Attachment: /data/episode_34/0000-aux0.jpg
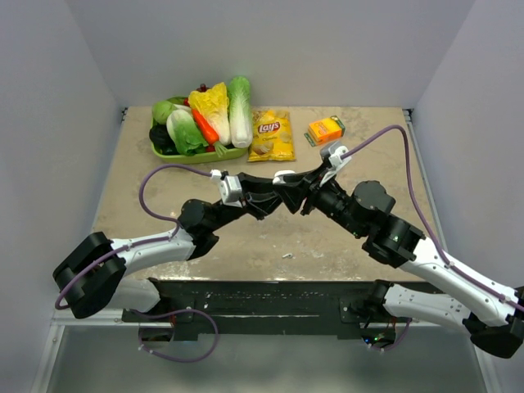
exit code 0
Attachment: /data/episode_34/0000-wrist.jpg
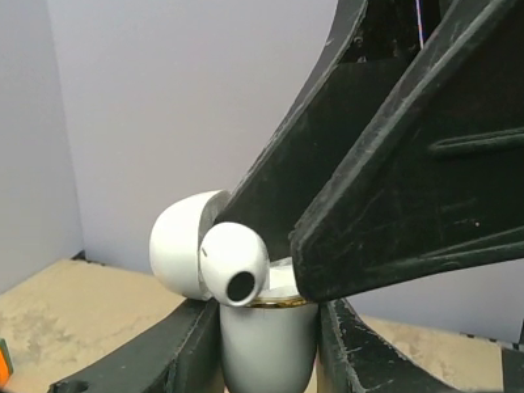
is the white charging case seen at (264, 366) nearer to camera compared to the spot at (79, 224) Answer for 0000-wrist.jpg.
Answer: yes
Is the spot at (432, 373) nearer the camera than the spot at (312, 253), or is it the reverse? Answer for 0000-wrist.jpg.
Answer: spot at (312, 253)
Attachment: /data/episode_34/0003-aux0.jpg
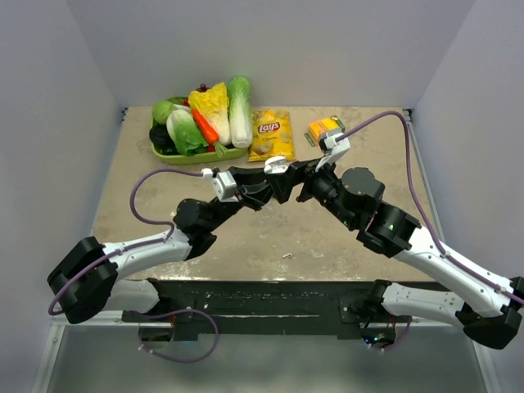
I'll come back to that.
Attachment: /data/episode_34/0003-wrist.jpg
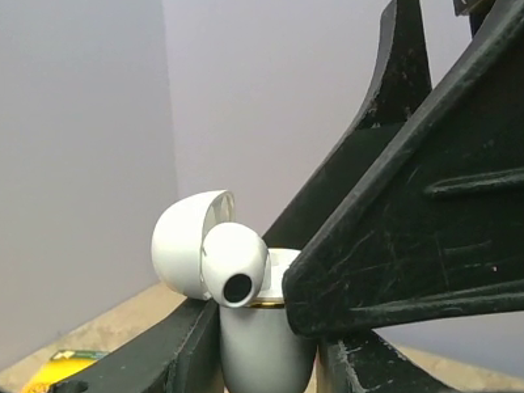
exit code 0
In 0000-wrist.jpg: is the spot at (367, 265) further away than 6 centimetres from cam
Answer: yes
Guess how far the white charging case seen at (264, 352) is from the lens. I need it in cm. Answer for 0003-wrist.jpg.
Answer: 10.5
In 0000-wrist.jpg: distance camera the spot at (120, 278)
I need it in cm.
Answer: 81.7
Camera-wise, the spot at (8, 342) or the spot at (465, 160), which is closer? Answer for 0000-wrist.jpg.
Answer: spot at (465, 160)
